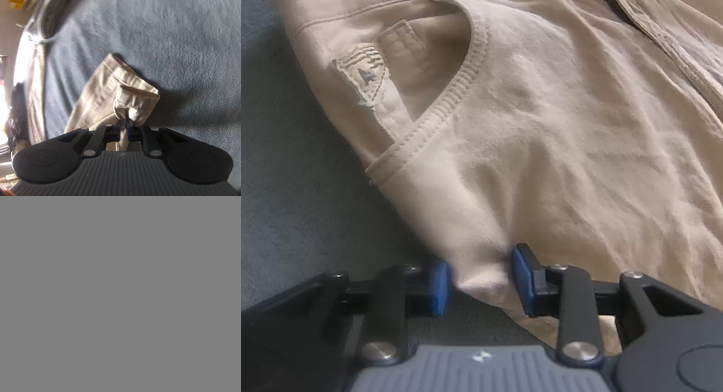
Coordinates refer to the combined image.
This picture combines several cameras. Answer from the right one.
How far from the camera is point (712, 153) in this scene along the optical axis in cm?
18.6

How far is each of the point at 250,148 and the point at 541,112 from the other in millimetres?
143

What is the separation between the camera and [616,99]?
0.555 ft

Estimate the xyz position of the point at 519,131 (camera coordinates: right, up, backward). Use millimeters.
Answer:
(16, 27, -147)

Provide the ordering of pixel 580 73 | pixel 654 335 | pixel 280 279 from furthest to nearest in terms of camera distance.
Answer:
pixel 580 73
pixel 280 279
pixel 654 335

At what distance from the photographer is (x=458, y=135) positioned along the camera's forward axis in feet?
0.454

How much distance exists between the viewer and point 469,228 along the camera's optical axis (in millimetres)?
132

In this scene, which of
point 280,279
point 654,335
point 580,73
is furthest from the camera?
point 580,73

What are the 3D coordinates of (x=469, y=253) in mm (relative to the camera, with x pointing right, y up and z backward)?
(-5, -22, -131)

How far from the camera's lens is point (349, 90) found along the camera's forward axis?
0.126 m

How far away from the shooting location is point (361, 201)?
156 mm

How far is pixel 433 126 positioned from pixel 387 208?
0.049 meters

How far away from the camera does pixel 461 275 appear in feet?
0.419

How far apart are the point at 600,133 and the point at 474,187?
0.238ft

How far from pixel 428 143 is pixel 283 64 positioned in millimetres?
104

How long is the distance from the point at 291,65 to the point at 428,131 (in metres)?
0.097

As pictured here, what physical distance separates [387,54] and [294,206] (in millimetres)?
82

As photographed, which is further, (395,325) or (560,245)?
(560,245)

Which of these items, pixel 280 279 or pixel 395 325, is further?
pixel 280 279

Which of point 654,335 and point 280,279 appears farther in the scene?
point 280,279

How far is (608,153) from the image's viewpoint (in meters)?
0.162

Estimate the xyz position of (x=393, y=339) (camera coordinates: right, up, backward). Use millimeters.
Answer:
(-18, -30, -67)

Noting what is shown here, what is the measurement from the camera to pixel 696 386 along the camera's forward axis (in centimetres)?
4.8
